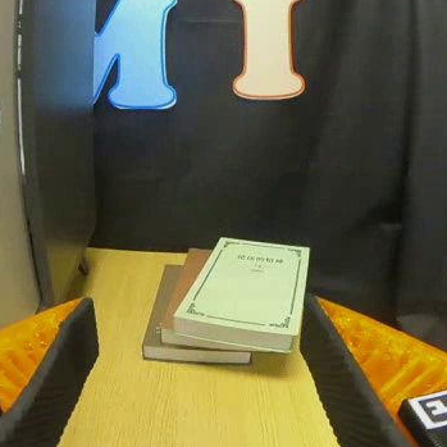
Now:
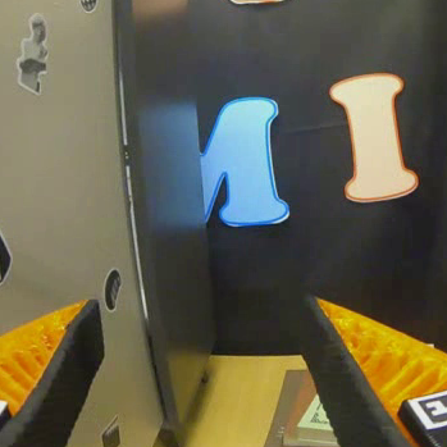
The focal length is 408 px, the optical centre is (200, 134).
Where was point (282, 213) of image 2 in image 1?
[169, 99]
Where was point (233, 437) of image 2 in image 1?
[112, 333]
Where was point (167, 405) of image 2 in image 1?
[41, 272]
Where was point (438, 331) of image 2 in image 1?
[317, 244]
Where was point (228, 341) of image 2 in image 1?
[109, 234]
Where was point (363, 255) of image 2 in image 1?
[244, 153]
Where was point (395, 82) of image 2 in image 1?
out of view
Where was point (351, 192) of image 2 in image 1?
[238, 88]
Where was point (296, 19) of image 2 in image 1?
out of view
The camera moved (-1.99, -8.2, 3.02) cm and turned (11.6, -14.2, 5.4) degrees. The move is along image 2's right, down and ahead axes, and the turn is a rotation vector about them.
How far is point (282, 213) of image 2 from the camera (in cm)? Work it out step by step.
Match in image 1: (169, 99)
Lens distortion: too large to triangulate
Estimated depth ≈ 74.3 cm
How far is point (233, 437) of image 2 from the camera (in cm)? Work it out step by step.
Match in image 1: (112, 333)
Lens distortion: too large to triangulate
Estimated depth ≈ 47.6 cm
